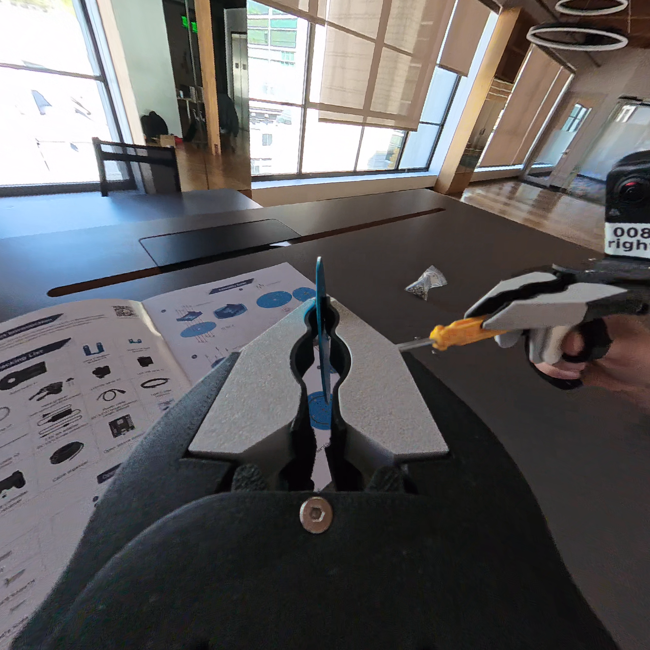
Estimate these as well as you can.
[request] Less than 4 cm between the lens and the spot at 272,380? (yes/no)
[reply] No.
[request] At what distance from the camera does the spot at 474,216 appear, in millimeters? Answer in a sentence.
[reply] The estimated depth of the spot at 474,216 from the camera is 810 mm.
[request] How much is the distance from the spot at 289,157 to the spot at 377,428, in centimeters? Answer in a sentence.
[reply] The Euclidean distance from the spot at 289,157 to the spot at 377,428 measures 450.9 cm.
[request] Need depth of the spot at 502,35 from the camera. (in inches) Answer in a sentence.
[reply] The z-distance from the camera to the spot at 502,35 is 175.7 in.
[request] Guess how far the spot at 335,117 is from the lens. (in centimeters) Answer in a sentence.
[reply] The distance between the lens and the spot at 335,117 is 375.3 cm.
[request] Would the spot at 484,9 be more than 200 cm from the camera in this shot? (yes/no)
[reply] Yes.
